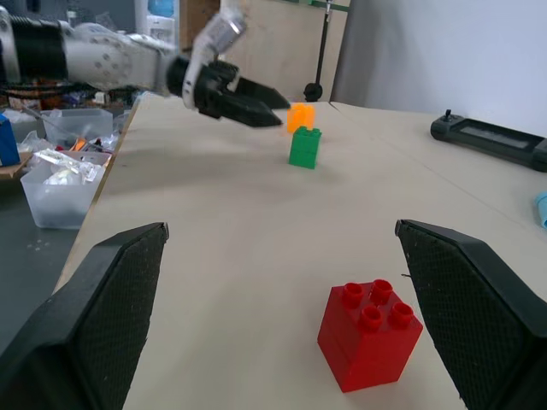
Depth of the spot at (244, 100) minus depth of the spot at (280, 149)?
Approx. -106 millimeters.
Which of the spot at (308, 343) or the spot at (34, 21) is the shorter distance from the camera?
The spot at (308, 343).
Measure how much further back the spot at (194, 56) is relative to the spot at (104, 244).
Approx. 278 millimeters.
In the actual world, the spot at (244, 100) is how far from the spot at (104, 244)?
Approx. 296 millimeters.
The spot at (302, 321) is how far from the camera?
Approx. 194 millimeters.
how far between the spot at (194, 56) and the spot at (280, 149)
Approx. 160 millimeters.
